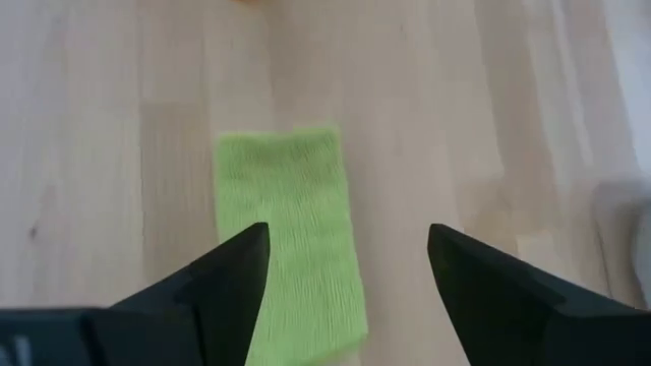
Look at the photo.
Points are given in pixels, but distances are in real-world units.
- range point (164, 291) to point (545, 41): 0.366 m
- point (458, 20) observed depth: 0.289 m
- viewer distance to point (161, 41): 0.245 m
- real distance point (161, 41) to point (102, 58): 0.043 m
- depth difference (point (545, 41) farther than point (165, 294)): 0.240 m
- distance camera to point (164, 291): 0.062 m
- point (102, 58) depth: 0.236 m
